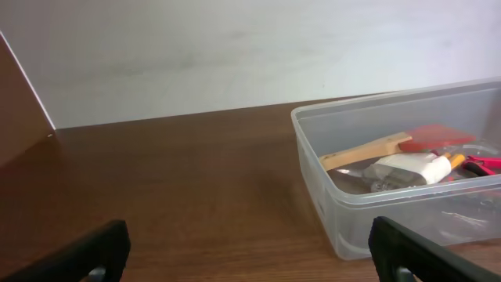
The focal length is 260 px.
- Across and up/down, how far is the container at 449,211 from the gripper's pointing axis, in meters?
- The alignment correction needed for the container at 449,211 in the tool frame is 0.173 meters to the right and 0.078 meters down.
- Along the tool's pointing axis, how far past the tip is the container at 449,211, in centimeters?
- Still 9.9 centimeters.
